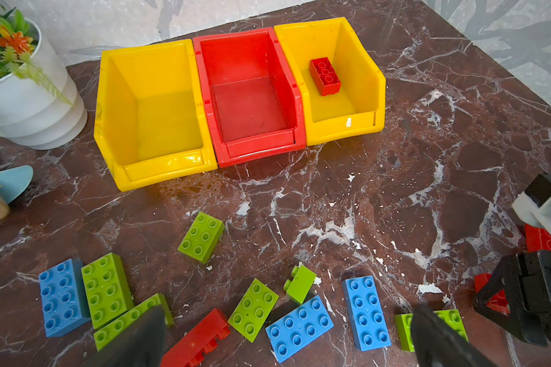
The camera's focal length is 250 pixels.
Between the blue brick at (371, 335) and the image centre, which has the smaller pixel x-coordinate, the centre or the object?

The centre

To put a marker next to the blue brick at (371, 335) on the side nearest the lime green lego at (248, 318), should it go on the left or right of the blue brick at (371, 335) in the photo?

Left

